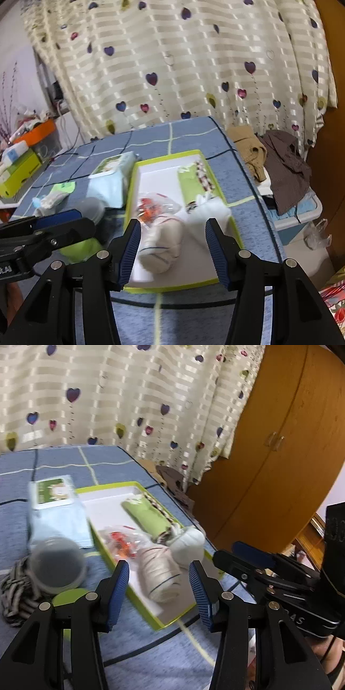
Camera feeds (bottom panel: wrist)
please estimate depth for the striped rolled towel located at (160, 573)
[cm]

20.1 cm.

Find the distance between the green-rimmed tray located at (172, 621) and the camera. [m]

0.169 m.

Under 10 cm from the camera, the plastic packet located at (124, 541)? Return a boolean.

False

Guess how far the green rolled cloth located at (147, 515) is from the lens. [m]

0.302 m.

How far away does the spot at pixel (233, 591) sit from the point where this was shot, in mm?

275 mm.

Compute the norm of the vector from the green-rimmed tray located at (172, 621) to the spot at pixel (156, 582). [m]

0.055 m.

